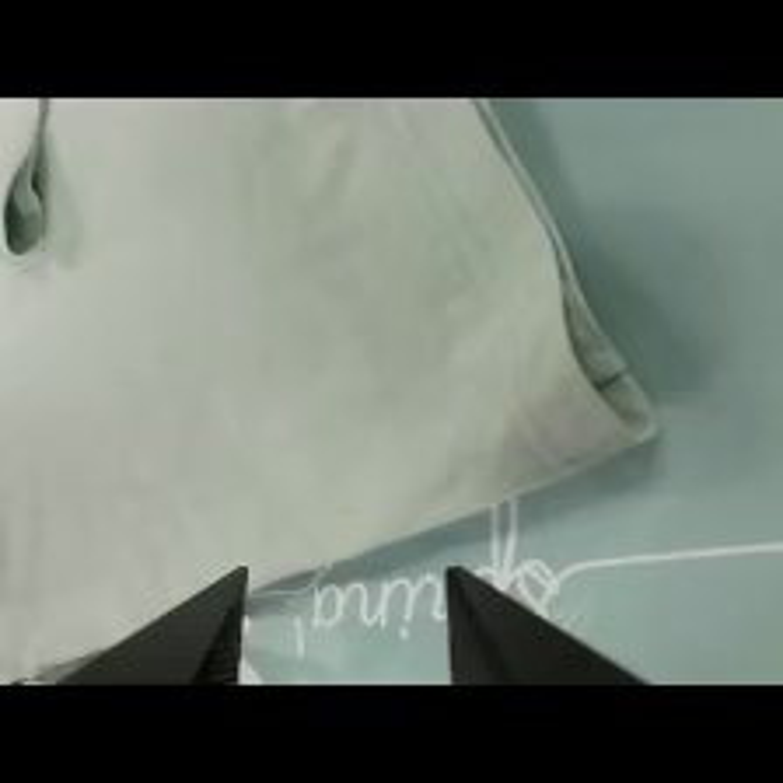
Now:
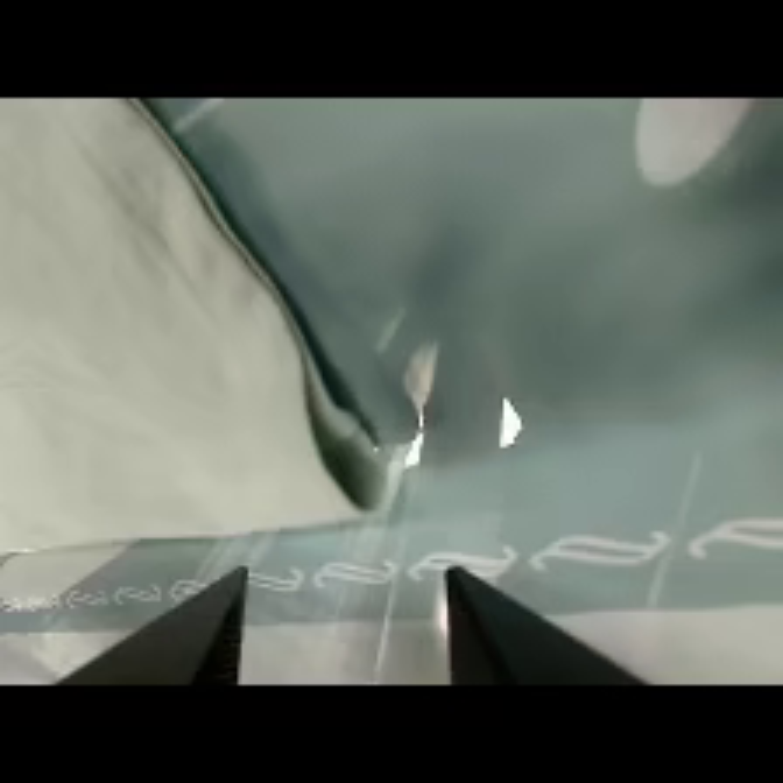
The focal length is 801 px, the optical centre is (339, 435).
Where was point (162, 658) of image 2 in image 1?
on the gripper
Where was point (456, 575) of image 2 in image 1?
on the gripper
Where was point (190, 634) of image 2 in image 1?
on the gripper
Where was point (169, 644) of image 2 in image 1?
on the gripper
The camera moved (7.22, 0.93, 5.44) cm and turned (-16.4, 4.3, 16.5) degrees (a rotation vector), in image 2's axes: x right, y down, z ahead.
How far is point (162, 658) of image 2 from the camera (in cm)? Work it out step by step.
Match in image 1: it moves with the camera, so can't triangulate
Depth by eye ≈ 13.9 cm
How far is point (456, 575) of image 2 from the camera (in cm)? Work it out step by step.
Match in image 1: it moves with the camera, so can't triangulate
Depth by eye ≈ 19.0 cm
